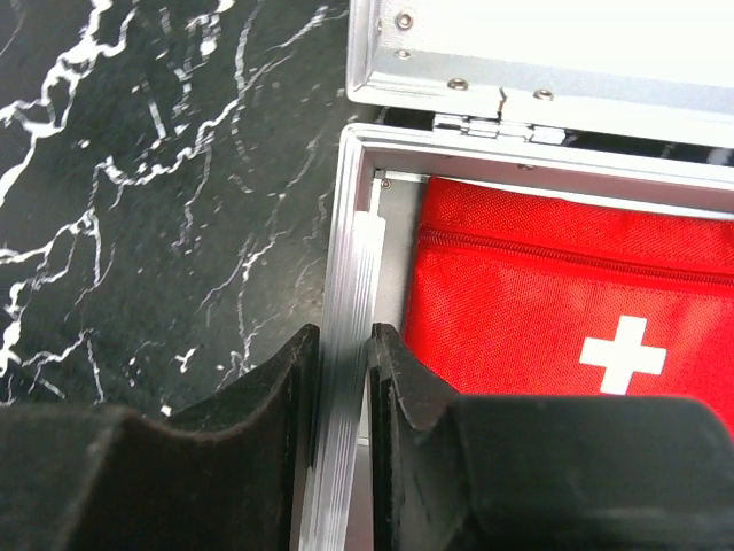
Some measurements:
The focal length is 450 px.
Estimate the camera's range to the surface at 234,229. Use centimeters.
23.6 cm or so.
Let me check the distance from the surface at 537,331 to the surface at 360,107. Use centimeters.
About 14.0 cm apart.
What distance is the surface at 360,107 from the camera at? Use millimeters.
I'd say 222 mm.
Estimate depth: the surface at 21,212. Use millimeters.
240 mm or so.
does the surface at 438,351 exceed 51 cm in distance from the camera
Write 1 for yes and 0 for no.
0
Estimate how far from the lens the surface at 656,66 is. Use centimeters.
Close to 19.2 cm.
